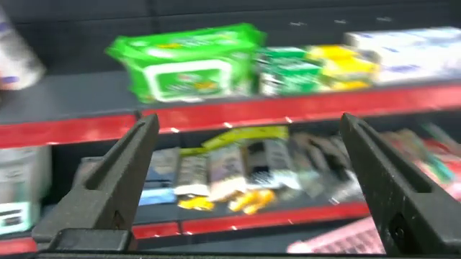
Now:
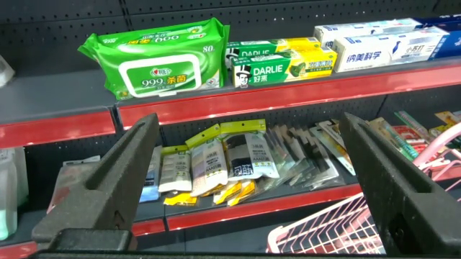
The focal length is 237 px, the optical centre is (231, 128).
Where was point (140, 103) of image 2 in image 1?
[163, 108]
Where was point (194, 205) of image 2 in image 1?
[210, 210]
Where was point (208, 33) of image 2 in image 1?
[239, 39]
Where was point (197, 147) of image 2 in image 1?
[215, 150]
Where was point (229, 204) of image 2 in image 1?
[246, 212]
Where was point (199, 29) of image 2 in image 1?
[230, 35]
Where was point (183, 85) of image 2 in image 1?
[209, 92]
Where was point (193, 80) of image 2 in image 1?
[220, 87]
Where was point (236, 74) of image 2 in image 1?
[263, 82]
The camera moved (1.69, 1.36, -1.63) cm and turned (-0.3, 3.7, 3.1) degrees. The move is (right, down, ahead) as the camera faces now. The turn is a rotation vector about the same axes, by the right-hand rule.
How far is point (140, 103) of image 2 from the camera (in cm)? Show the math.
Match in image 1: (163, 108)
Lens distortion: small
With the camera's turn undone = (163, 108) rotated by (0.3, -3.7, -3.1) degrees = (145, 111)
Disparity in y = 111 − 103 = 8 px, too small to triangulate
Depth ≈ 39.1 cm
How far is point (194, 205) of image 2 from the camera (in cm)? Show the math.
Match in image 1: (210, 210)
Lens distortion: small
With the camera's turn undone = (210, 210) rotated by (0.3, -3.7, -3.1) degrees = (199, 211)
Disparity in y = 211 − 205 = 6 px, too small to triangulate
Depth ≈ 79.1 cm
